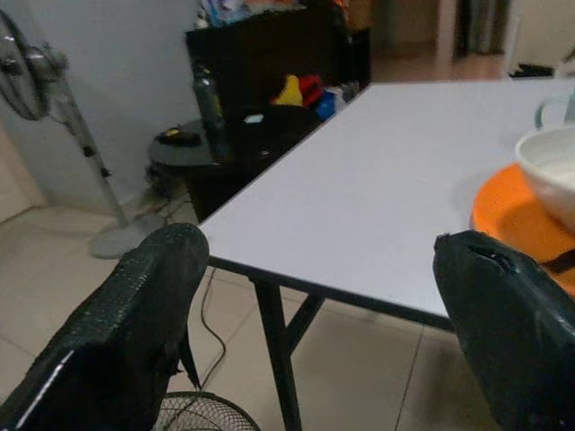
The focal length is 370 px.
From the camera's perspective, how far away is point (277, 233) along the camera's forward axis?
39.5 cm

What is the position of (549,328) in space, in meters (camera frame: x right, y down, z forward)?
(0.044, 0.019, 0.062)

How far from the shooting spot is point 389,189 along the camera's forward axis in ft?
1.43

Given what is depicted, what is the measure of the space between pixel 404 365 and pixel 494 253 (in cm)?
95.4

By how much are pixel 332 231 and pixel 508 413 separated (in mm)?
316

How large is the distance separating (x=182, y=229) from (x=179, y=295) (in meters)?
0.02

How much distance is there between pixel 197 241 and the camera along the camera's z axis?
0.09 meters

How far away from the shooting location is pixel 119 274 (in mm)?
71

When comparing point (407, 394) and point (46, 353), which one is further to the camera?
point (407, 394)

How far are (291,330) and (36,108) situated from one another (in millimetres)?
1192

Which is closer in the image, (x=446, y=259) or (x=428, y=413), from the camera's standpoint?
(x=446, y=259)

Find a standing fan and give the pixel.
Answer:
(75, 120)

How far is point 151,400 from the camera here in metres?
0.07

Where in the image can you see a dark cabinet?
[270,63]

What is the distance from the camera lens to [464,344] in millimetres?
85

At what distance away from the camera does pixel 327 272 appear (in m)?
0.33

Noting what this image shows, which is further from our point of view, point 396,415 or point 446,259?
point 396,415

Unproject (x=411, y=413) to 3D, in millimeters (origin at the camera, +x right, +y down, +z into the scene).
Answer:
(274, 448, 836)

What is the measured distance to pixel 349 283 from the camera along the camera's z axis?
1.045 ft
